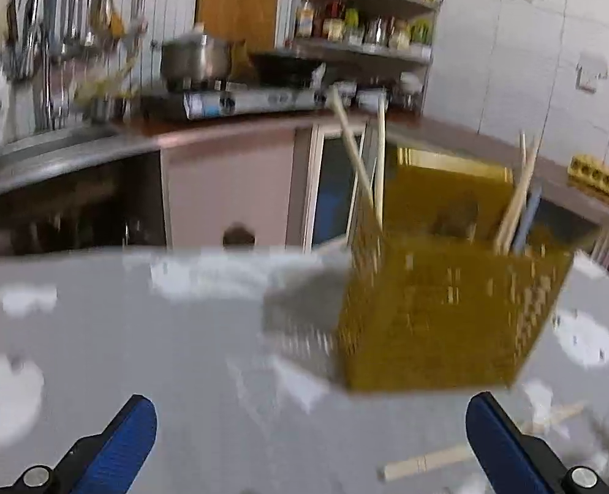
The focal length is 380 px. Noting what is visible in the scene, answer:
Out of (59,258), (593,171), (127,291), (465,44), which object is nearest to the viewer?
(127,291)

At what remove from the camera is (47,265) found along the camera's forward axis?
0.359m

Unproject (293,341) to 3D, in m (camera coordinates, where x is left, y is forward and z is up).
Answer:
(0.009, 0.309, -0.078)

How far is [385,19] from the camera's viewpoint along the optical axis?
1715 millimetres

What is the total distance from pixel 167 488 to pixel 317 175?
1.350 meters

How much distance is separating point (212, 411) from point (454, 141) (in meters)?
1.386

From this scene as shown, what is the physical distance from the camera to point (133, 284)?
13.58 inches

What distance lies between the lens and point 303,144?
1.376 m

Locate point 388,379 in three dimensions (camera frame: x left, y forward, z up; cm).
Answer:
(-6.2, 26.2, -9.7)

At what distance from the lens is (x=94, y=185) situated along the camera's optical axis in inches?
36.09

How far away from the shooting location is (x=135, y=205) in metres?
1.151

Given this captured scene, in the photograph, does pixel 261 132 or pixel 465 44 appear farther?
pixel 465 44

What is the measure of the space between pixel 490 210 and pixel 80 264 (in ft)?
1.348

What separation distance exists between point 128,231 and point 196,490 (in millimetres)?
1233

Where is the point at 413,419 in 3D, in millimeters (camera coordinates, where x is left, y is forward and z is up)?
(-80, 248, -125)

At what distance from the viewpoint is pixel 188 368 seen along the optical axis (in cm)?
26.7

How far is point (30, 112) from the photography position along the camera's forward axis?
1.033m

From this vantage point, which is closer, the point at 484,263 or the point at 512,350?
the point at 484,263

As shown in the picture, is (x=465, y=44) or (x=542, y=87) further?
(x=465, y=44)

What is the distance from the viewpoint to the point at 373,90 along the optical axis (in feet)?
6.292

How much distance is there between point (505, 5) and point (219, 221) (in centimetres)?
169.8

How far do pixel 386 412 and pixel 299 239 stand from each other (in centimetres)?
132.2

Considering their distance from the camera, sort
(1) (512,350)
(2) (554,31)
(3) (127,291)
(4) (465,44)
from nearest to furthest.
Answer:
(1) (512,350), (3) (127,291), (2) (554,31), (4) (465,44)
